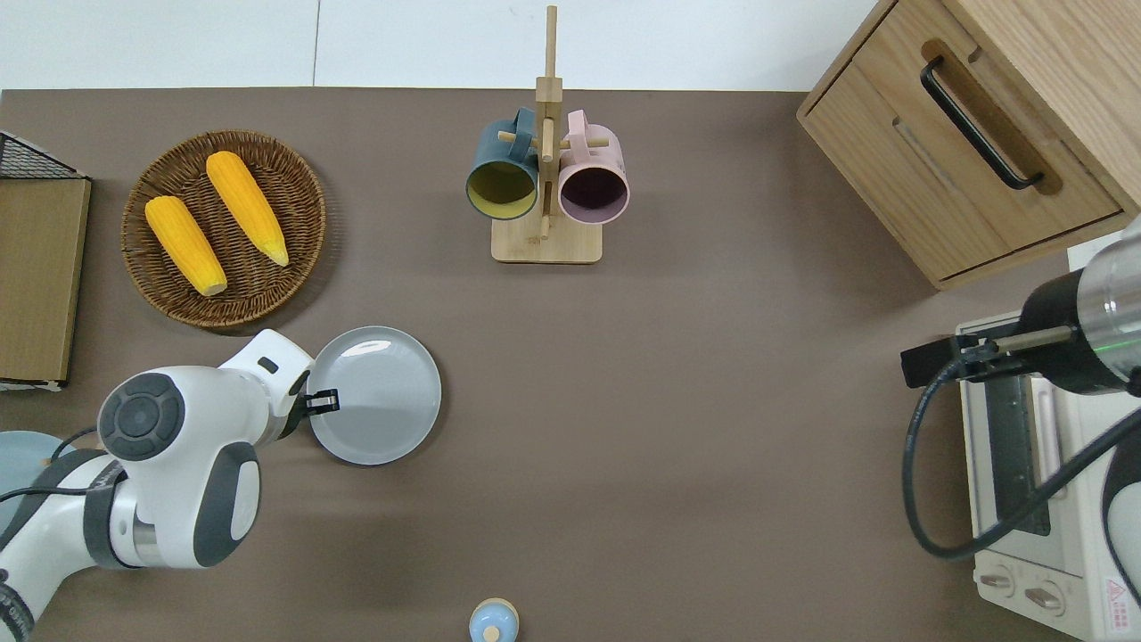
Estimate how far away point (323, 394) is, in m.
0.764
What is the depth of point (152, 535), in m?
0.509
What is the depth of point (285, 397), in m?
0.641
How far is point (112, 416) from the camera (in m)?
0.489
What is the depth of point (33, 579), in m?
0.484
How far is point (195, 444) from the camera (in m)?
0.510
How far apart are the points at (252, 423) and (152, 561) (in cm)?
13.6
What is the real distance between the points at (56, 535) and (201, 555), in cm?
11.2
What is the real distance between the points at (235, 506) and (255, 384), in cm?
12.3
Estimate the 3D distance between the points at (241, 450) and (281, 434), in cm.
13.4
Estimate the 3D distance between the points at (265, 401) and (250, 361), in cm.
5.3
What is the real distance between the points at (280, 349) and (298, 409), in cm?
9.1
